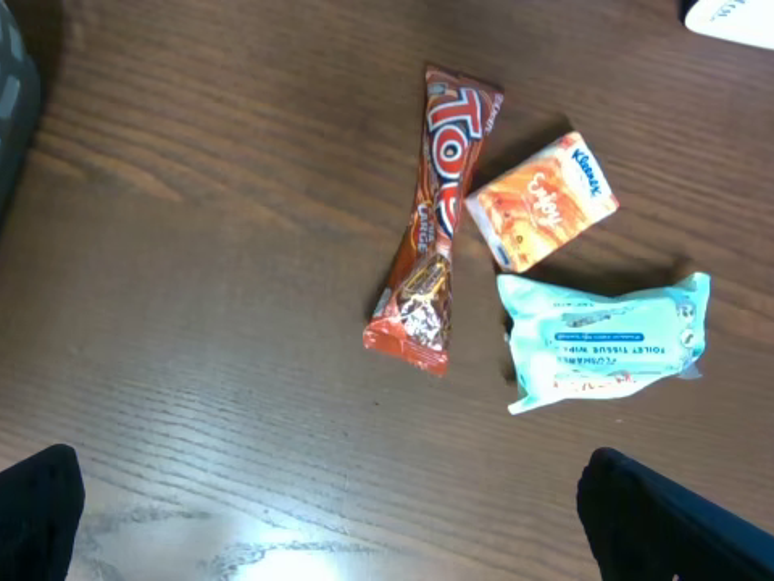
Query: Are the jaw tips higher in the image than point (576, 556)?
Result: Yes.
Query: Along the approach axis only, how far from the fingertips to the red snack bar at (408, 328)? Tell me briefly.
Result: 19.0 cm more.
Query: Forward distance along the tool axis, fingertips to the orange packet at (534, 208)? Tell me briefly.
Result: Approximately 21.7 cm.
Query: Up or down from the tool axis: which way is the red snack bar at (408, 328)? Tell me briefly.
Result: Move the gripper down.
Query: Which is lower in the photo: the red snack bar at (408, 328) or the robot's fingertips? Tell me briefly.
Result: In the photo, the robot's fingertips appear lower than the red snack bar at (408, 328).
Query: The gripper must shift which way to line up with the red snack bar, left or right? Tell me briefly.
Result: right
